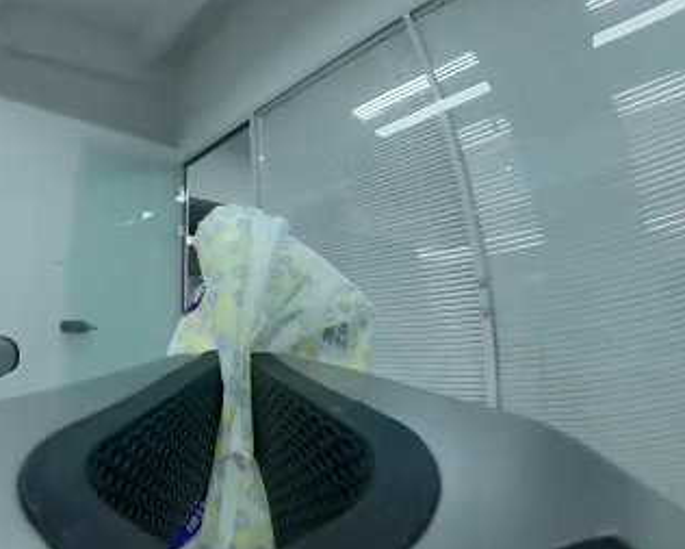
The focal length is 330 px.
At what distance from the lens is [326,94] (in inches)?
61.53

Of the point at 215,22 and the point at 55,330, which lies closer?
the point at 55,330

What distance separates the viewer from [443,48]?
1.213m

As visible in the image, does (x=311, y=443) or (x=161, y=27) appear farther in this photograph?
(x=161, y=27)

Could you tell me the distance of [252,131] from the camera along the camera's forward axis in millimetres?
1860

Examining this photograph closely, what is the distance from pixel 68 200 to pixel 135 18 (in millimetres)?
1651

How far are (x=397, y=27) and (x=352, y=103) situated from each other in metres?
0.431

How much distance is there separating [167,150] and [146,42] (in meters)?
1.011

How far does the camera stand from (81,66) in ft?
5.405

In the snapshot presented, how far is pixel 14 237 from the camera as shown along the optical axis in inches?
52.32

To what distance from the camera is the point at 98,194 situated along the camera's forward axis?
5.811 ft

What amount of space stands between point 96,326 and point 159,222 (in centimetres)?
89.2

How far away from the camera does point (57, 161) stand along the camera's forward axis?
1516 mm

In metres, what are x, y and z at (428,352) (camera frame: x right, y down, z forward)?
(0.327, 0.298, 1.320)

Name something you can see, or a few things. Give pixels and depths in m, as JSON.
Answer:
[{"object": "packet", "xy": [276, 278], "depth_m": 0.113}]

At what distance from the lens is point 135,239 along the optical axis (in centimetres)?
201.2

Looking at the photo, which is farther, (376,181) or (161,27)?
(161,27)

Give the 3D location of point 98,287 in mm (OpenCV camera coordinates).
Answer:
(-1563, 167, 1789)
